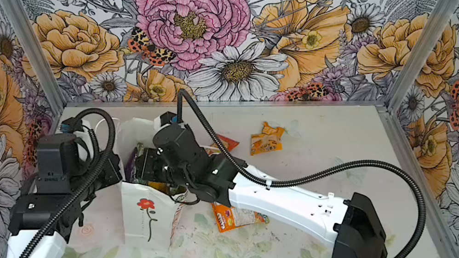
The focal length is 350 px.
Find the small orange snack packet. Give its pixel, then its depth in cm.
(270, 140), 109.4 cm
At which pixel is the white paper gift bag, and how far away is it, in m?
(146, 216), 0.789 m
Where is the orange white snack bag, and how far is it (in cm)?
(226, 217), 91.7 cm
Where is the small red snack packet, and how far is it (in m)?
(228, 145), 1.082 m
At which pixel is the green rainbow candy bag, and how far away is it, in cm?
(149, 171), 69.5 cm
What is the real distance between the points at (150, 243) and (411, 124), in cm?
93.6
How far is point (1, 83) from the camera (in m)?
0.916
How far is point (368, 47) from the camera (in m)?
1.104
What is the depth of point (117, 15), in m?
1.007
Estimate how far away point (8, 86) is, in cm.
96.0
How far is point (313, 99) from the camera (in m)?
1.280
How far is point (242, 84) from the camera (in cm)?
121.1
